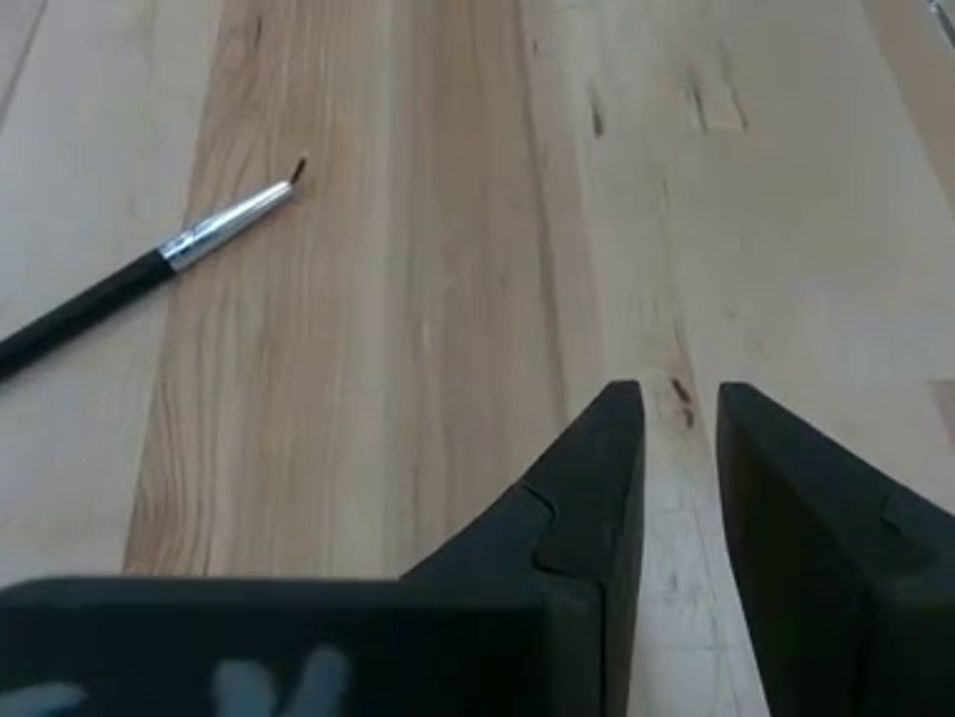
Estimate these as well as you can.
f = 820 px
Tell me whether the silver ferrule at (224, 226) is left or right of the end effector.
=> left
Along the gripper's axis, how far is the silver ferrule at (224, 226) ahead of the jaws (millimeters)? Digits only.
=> 69
